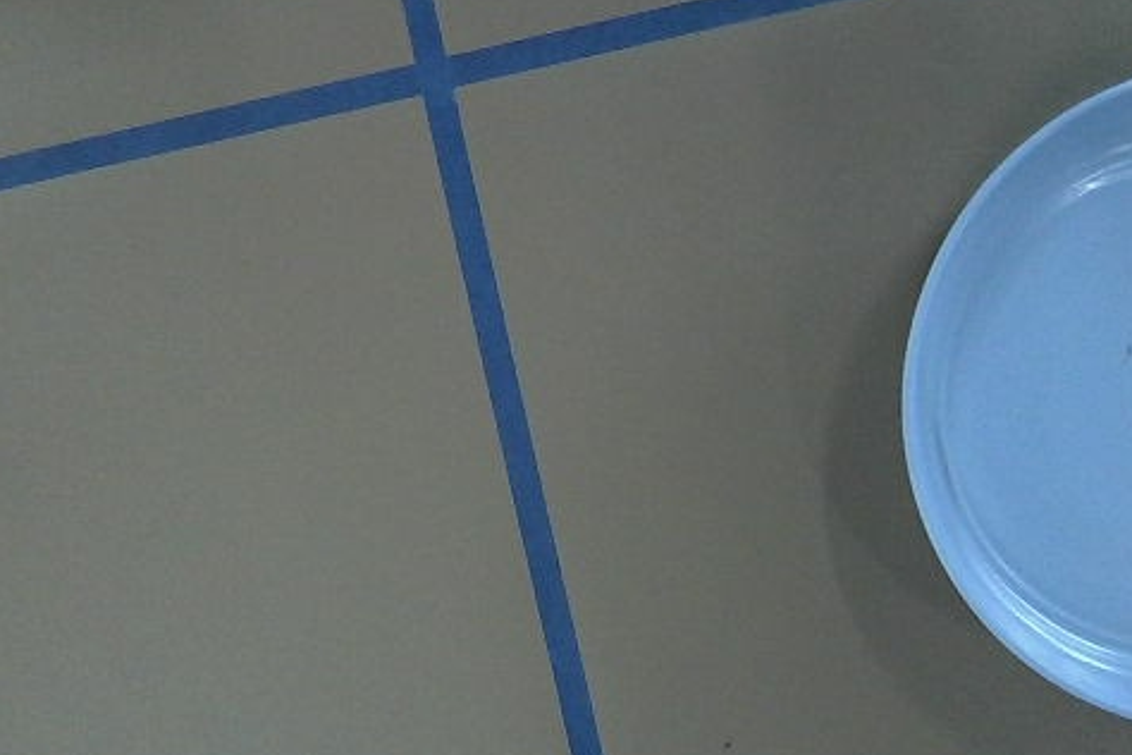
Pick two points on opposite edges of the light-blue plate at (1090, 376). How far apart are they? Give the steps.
True span: about 18.1 cm
Opposite edges: (1087, 101), (1087, 698)
Span in pixels = 698 - 101 = 597 px
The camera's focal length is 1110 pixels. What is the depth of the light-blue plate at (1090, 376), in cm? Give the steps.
Depth = focal length * true span / span in pixels = 1110 * 18.1 / 597 = 33.7 cm
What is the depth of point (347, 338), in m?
0.354
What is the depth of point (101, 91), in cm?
35.0
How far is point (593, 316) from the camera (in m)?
0.354
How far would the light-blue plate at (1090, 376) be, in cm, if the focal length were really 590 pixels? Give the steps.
Depth = focal length * true span / span in pixels = 590 * 18.1 / 597 = 17.9 cm
